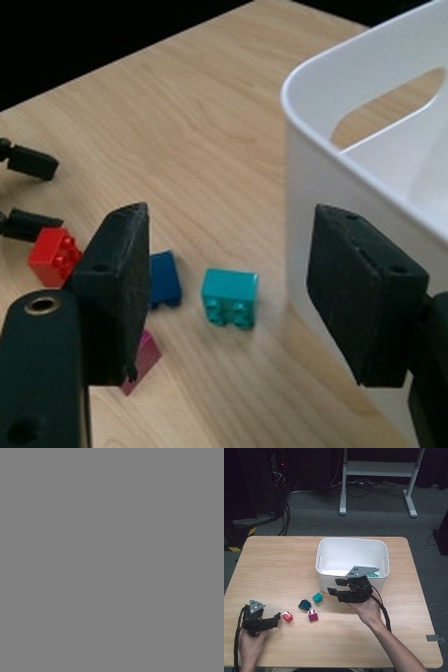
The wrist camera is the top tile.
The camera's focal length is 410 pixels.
Operator: How much is the width of the teal block at <228, 297>? [inches]
Robot: 1.2 in
Operator: What's the camera depth reading for the teal block at <228, 297>? [inches]
Robot: 9.2 in
Operator: Q: distance between the red block at <55, 254> and the teal block at <228, 297>? [inches]
Robot: 4.9 in
